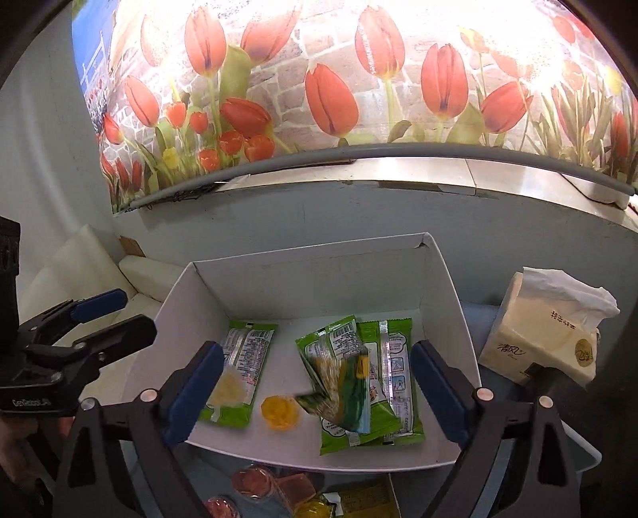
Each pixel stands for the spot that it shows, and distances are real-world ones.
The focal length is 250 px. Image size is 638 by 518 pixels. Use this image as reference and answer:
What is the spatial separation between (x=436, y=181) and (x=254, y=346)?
12.85 inches

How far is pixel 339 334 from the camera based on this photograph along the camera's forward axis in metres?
0.270

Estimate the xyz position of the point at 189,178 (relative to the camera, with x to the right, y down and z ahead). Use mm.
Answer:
(-240, -186, 401)

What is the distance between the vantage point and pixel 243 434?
22.4cm

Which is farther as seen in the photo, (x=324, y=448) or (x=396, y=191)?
(x=396, y=191)

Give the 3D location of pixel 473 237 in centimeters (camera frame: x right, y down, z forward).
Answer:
(23.1, -5.5, 30.1)

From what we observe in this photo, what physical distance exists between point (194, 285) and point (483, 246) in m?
0.408

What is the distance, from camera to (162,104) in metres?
0.298

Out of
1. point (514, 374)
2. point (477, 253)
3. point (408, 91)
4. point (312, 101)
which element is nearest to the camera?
point (514, 374)

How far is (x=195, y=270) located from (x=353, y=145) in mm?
261

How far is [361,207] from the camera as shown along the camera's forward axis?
36.1cm

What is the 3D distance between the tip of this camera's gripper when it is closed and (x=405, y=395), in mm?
142

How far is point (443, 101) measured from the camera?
20.2 centimetres

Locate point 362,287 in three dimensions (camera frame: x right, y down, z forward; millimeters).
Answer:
(54, 14, 277)

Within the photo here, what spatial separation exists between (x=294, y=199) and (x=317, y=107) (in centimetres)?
17.1

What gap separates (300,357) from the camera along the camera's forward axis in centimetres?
28.2

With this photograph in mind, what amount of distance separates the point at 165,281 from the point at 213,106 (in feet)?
2.072

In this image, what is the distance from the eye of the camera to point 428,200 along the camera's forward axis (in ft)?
0.996

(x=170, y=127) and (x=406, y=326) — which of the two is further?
(x=170, y=127)

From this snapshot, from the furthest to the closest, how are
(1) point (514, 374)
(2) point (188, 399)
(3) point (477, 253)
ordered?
1. (3) point (477, 253)
2. (1) point (514, 374)
3. (2) point (188, 399)

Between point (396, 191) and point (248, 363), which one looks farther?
point (396, 191)

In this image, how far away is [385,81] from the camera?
0.209 m

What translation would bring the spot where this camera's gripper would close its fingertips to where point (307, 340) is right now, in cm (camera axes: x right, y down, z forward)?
(-1.0, 4.2, 16.0)

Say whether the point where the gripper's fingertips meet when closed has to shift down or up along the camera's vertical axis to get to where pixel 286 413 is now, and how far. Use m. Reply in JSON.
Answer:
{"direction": "down", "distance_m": 0.106}

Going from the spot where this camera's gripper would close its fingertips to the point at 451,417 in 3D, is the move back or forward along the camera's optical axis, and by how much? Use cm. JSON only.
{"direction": "back", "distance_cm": 6.4}

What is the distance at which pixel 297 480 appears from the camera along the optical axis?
0.162m

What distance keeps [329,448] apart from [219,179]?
1.362 feet
